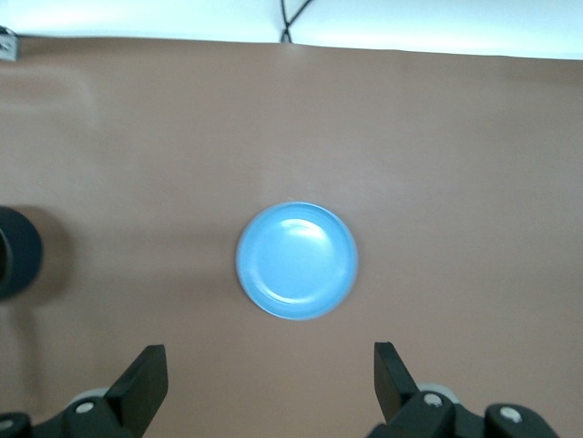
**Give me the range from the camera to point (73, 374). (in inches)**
Around 23.5 in.

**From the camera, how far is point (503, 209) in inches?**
It's 24.3 in away.

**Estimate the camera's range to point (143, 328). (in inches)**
Its depth is about 23.7 in.

